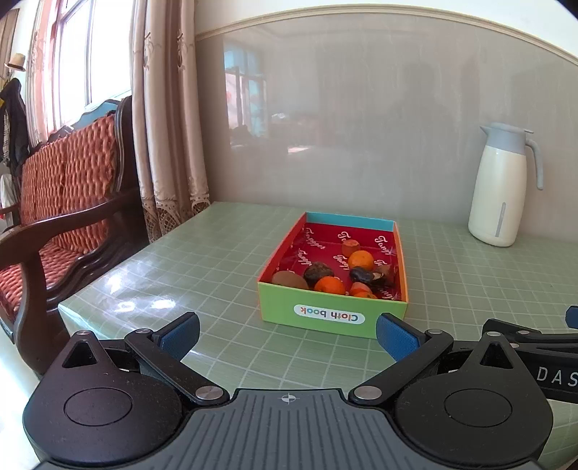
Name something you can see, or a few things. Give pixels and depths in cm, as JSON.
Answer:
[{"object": "colourful cardboard box", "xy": [332, 320], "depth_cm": 27.4}, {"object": "grey-blue lid", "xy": [506, 140], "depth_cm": 36.3}, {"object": "brown kiwi", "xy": [289, 280], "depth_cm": 29.6}]

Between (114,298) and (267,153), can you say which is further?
(267,153)

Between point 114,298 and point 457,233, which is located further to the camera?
point 457,233

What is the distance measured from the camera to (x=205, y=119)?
0.690 m

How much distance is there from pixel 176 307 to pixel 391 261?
0.329 meters

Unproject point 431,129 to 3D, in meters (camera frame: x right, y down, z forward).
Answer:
(0.325, -0.275, 0.507)

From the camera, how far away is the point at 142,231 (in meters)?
0.756

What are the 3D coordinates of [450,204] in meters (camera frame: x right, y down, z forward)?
(0.389, -0.111, 0.561)

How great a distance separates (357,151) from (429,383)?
24.13 inches

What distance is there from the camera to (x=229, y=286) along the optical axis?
36.9 cm

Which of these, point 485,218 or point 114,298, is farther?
point 485,218

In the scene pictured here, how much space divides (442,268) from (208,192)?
67.1 centimetres

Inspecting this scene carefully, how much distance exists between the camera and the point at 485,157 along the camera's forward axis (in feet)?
1.380

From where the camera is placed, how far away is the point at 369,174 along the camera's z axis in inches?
24.00

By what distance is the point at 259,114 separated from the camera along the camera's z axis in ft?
2.085

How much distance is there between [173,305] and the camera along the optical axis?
1.085ft

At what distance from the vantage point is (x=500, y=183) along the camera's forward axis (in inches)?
15.72

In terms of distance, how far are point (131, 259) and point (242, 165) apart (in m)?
0.406
